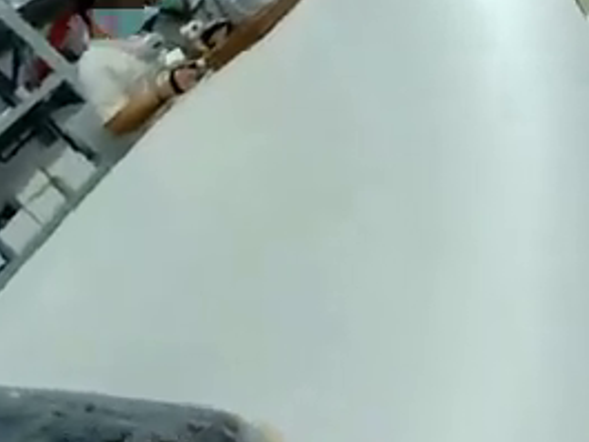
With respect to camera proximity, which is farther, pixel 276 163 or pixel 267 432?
pixel 276 163

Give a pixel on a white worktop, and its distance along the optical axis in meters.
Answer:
(412, 243), 0.171 meters

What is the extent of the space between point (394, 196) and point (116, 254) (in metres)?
0.34

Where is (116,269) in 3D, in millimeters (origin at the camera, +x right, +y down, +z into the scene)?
(-160, 44, 402)

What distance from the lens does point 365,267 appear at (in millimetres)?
178

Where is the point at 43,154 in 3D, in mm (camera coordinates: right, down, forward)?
(-1637, -476, 2783)

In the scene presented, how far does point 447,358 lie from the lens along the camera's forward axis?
122 millimetres

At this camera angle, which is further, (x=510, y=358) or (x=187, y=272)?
(x=187, y=272)

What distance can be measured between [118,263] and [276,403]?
1.018 ft

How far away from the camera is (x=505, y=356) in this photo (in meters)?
0.11

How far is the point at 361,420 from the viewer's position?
0.12m

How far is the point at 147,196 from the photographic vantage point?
22.82 inches

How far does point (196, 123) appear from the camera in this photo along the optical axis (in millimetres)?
802

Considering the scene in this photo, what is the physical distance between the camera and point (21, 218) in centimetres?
225.7

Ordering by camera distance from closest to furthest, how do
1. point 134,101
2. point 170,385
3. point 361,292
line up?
point 361,292, point 170,385, point 134,101

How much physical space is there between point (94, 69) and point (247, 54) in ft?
2.29

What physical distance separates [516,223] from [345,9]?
620 mm

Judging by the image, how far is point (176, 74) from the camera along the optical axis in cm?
150.4
